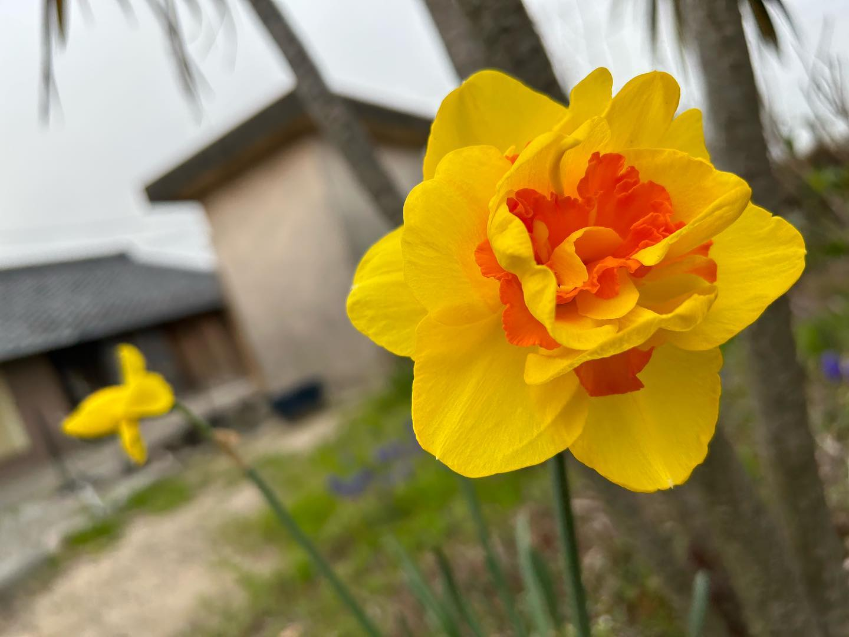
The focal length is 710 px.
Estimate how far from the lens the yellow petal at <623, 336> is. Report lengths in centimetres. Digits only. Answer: 13.3
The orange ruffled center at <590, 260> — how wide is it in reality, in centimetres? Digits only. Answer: 4.6
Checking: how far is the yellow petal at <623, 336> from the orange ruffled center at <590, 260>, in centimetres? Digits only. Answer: 1.8
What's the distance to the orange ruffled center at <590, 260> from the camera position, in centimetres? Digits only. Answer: 14.1
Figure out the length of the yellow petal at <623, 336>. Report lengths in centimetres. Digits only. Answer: 3.9
